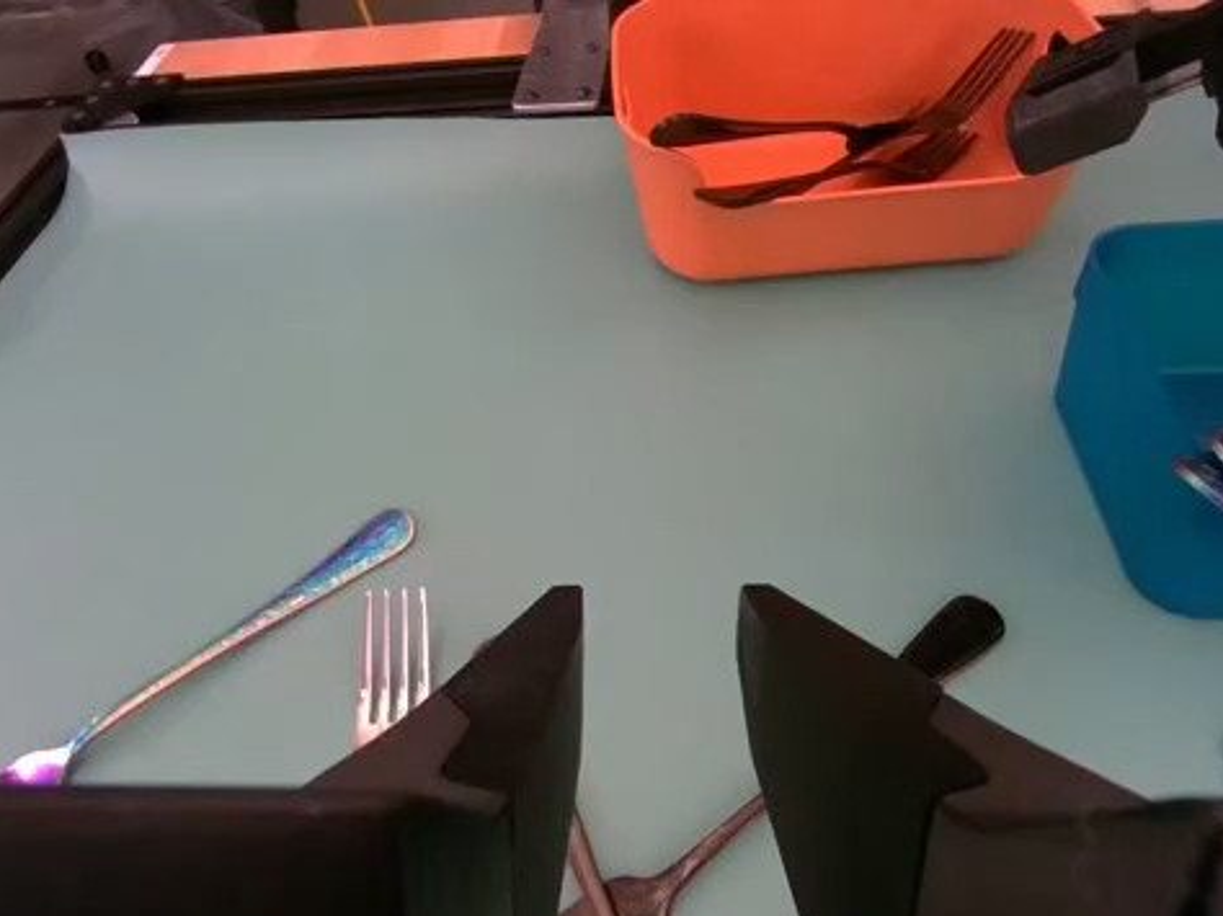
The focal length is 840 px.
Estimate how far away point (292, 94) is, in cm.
53.0
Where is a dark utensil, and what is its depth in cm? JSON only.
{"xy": [961, 633], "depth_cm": 26.7}
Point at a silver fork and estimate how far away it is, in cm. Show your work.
Location: (393, 692)
Opposite edges: (362, 667), (429, 667)
Size in the image = 429 - 362 = 67 px
Physical size ≈ 2.4 cm
Distance from the camera = focal length · physical size / size in the image = 840 · 2.4 / 67 = 30.1 cm
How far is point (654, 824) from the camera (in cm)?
24.5
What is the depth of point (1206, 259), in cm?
28.9
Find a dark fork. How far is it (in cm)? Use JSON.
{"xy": [937, 153], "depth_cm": 41.9}
